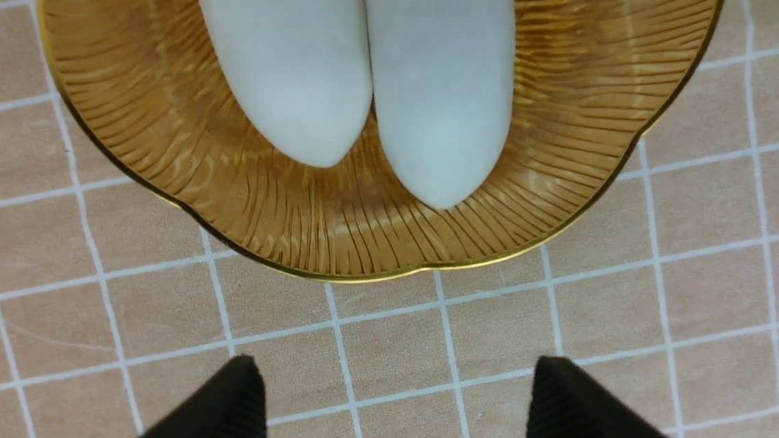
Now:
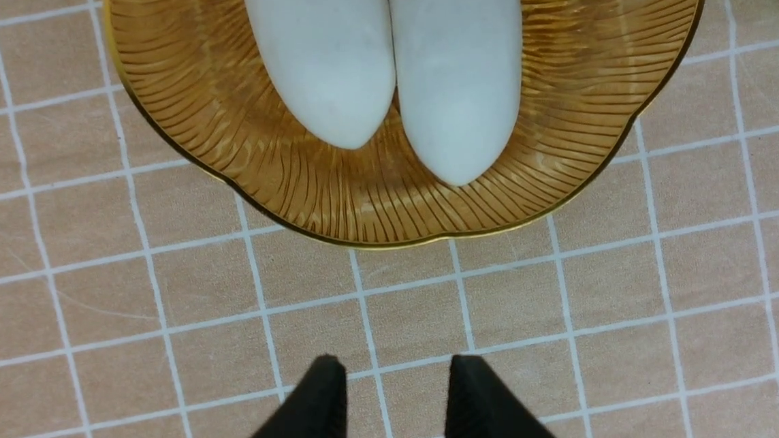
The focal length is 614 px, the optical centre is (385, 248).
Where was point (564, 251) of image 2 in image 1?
[557, 277]
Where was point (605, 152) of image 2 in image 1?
[604, 175]
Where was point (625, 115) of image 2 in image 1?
[628, 133]
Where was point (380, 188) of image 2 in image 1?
[357, 207]
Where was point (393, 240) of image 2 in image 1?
[369, 272]
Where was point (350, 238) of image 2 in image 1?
[321, 268]
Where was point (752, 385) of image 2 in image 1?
[755, 419]
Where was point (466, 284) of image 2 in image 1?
[450, 312]
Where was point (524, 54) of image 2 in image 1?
[517, 59]
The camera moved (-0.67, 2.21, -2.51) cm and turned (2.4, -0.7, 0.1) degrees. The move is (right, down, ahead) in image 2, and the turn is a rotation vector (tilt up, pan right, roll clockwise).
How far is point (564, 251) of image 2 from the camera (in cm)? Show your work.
In image 1: (557, 277)
Lens distortion: small
Without the rotation = (557, 277) rotated by (-2.4, 0.7, -0.1) degrees = (566, 303)
Disparity in y = 303 − 251 = 52 px
Pixels from centre = 303 − 248 = 55 px
Depth = (focal length × move down − pixels from centre × move ahead) ÷ disparity = (614 × 2.21 − 55 × (-2.51)) ÷ 52 = (1356.94 − (-138.05)) ÷ 52 = 1494.99 ÷ 52 = 28.7 cm
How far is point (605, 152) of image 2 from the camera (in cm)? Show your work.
In image 1: (604, 175)
Lens distortion: small
Without the rotation = (604, 175) rotated by (-2.4, 0.7, -0.1) degrees = (611, 200)
Disparity in y = 200 − 152 = 48 px
Pixels from centre = 200 − 248 = -48 px
Depth = (focal length × move down − pixels from centre × move ahead) ÷ disparity = (614 × 2.21 − (-48) × (-2.51)) ÷ 48 = (1356.94 − 120.48) ÷ 48 = 1236.46 ÷ 48 = 25.8 cm
